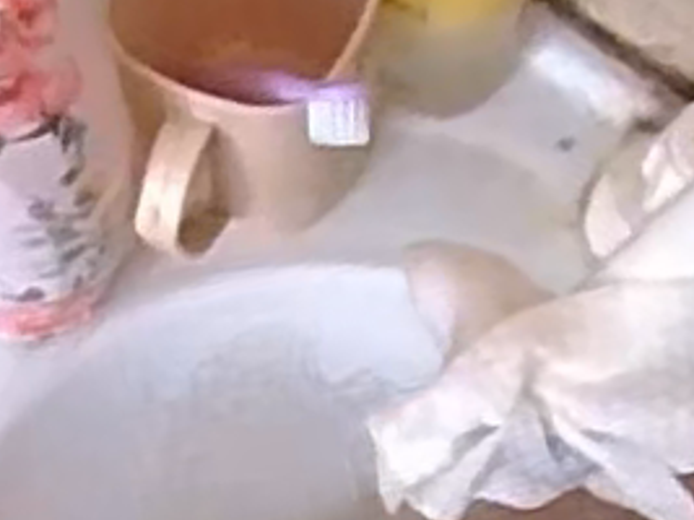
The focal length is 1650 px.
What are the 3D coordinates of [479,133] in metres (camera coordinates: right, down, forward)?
(0.048, -0.047, 0.612)

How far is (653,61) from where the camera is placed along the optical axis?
0.61 m

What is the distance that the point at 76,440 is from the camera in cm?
59.7

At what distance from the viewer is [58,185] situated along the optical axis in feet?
1.53

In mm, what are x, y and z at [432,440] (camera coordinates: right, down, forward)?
(17, 35, 327)

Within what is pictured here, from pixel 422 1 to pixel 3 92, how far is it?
0.560 ft

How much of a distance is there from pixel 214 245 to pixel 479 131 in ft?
0.36

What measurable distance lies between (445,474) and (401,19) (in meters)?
0.24

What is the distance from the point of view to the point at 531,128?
2.008 ft

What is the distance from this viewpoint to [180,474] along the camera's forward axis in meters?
0.62

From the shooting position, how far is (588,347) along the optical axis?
12.70 inches

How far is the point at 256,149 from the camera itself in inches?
21.56

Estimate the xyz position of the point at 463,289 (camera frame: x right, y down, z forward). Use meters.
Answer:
(0.024, 0.006, 0.351)

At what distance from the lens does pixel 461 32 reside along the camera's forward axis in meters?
0.56

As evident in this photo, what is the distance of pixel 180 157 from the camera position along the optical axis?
20.12 inches
